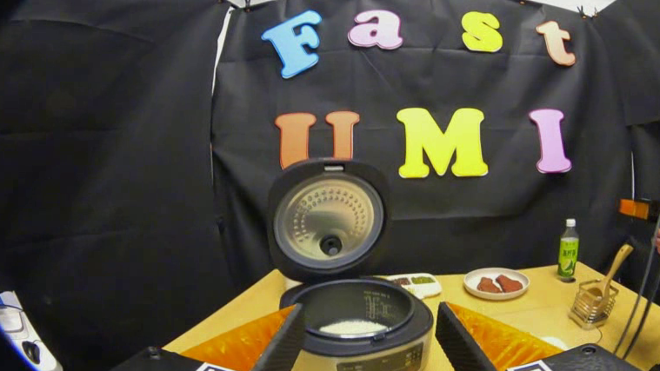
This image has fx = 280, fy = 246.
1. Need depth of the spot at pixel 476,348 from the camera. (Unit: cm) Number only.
8.2
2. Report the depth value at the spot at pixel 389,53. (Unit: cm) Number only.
98.1
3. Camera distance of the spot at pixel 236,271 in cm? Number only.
107.2
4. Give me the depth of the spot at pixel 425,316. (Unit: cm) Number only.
34.2
